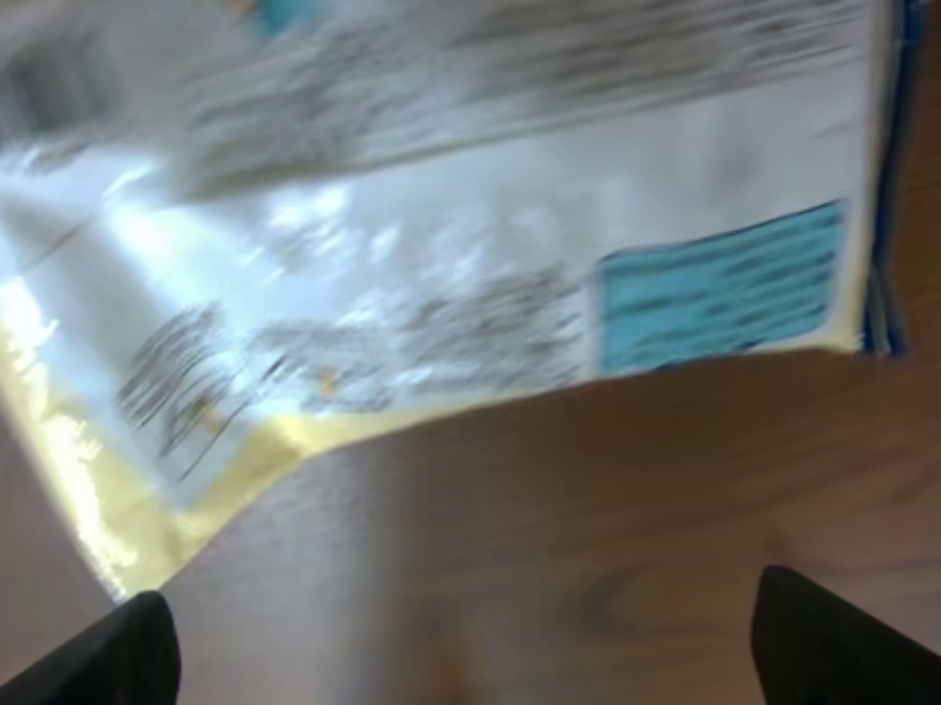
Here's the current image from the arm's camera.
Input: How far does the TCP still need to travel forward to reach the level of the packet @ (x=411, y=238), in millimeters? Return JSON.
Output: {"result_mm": 109}
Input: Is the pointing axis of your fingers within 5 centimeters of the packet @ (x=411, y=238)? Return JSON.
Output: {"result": true}
